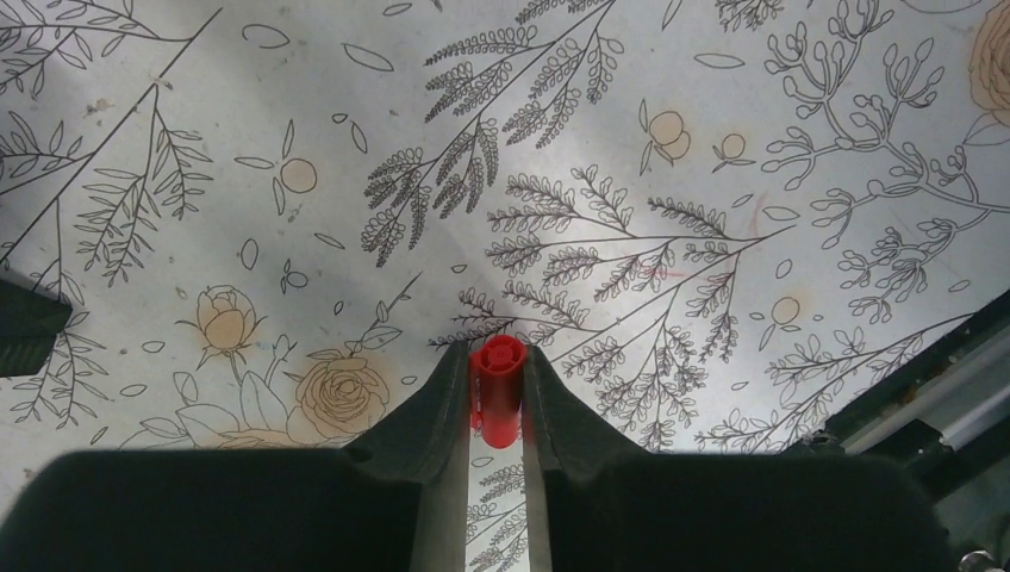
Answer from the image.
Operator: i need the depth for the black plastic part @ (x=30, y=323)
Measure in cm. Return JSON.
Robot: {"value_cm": 12.3}
